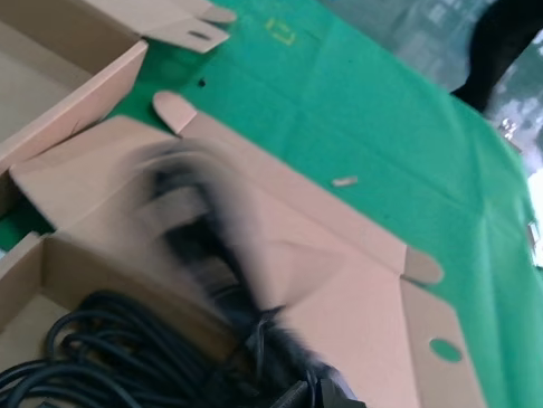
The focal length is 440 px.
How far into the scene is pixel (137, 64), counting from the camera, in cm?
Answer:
35.4 cm
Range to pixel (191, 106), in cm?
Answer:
40.6 cm
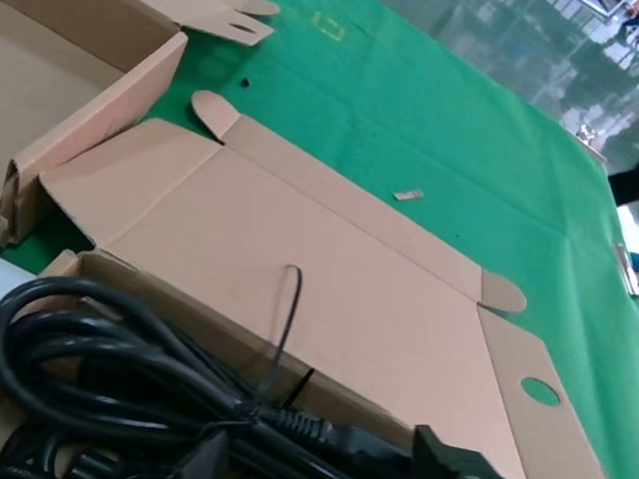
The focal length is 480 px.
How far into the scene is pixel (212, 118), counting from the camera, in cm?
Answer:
36.1 cm
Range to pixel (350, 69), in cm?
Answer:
52.0 cm
